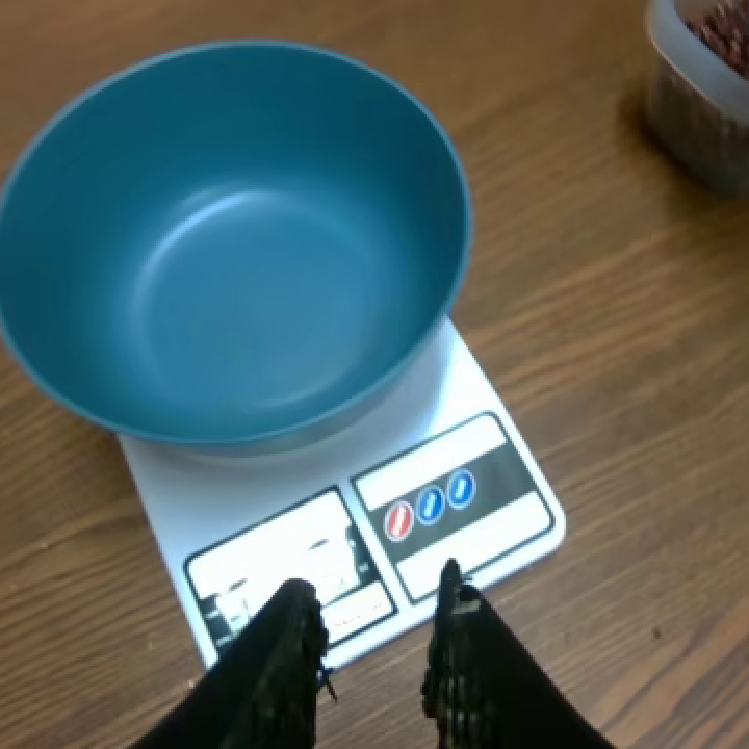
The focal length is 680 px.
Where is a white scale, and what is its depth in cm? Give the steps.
Pixel: (346, 512)
Edge pixels: (170, 573), (526, 443)
Apparent span = sqrt((526 - 170)**2 + (573 - 443)**2) = 379 px
Real span ~ 15.2 cm
Depth = focal length * real span / apparent span = 680 * 15.2 / 379 = 27.3 cm
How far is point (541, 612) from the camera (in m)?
0.274
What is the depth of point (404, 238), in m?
0.282
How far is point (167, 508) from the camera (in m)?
0.271
